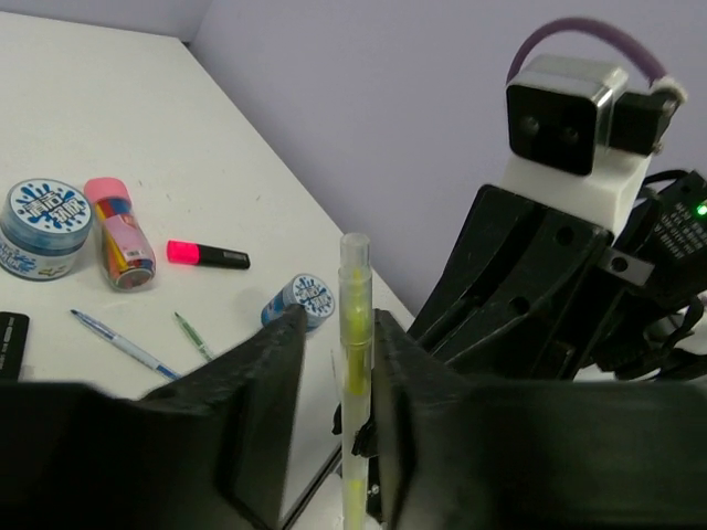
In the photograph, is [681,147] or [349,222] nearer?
[681,147]

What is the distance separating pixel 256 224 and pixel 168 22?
430mm

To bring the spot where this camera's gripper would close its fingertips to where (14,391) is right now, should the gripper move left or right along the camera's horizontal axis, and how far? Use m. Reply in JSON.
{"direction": "left", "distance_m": 0.021}

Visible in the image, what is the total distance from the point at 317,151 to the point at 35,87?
41.4 centimetres

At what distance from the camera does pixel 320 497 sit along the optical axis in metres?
0.444

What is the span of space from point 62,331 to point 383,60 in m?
0.575

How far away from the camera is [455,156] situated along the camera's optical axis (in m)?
0.676

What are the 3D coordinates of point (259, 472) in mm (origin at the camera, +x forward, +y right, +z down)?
(79, -17, 37)

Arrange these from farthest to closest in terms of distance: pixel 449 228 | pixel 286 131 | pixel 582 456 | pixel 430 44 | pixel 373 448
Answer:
pixel 286 131 > pixel 449 228 > pixel 430 44 > pixel 373 448 > pixel 582 456

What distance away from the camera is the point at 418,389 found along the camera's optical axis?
0.079m

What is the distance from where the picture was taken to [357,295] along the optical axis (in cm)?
12.6

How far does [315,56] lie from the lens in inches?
28.64

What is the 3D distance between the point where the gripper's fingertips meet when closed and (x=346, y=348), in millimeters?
18

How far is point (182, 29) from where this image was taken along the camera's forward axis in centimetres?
78.6

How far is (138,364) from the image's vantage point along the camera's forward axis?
408 mm

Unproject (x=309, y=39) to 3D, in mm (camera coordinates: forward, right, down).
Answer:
(722, -73, -385)

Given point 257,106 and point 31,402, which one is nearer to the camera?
point 31,402

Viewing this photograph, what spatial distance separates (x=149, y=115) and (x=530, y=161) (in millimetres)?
592

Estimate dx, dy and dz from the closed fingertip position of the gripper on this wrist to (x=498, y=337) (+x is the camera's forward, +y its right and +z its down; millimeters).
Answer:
(15, 61, 9)

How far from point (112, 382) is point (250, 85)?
0.609 meters

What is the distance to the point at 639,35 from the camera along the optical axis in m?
0.528

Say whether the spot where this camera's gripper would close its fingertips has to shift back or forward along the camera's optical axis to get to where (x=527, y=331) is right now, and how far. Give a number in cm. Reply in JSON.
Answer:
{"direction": "forward", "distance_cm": 2.2}

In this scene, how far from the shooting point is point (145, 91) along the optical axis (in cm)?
64.7

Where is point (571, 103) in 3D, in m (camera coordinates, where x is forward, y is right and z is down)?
(0.168, 0.085, -0.065)

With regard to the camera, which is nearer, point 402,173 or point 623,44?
point 623,44

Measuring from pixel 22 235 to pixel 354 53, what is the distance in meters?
0.543

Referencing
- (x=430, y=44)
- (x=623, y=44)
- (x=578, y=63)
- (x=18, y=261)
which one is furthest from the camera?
(x=430, y=44)
